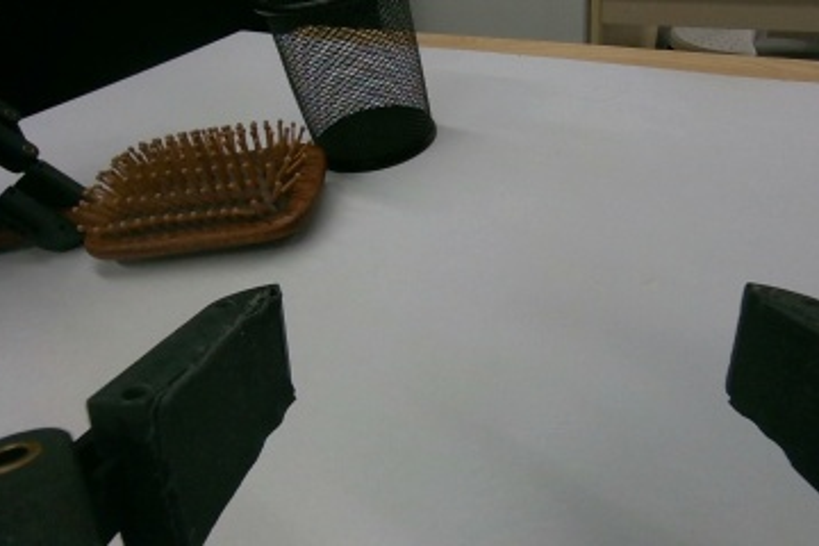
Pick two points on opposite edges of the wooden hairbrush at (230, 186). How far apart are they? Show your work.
Actual size: about 14.2 cm
Edges: (74, 208), (324, 173)
Size in the image = sqrt((324 - 74)^2 + (208 - 173)^2) = 252 px
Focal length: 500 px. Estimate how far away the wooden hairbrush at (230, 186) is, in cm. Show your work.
Depth = focal length * actual size / size in the image = 500 * 14.2 / 252 = 28.2 cm
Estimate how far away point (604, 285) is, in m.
0.206
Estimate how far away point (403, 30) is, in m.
0.276
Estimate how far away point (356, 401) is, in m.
0.179
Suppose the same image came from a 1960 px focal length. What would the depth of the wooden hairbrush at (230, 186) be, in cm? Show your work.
Depth = focal length * actual size / size in the image = 1960 * 14.2 / 252 = 110.4 cm
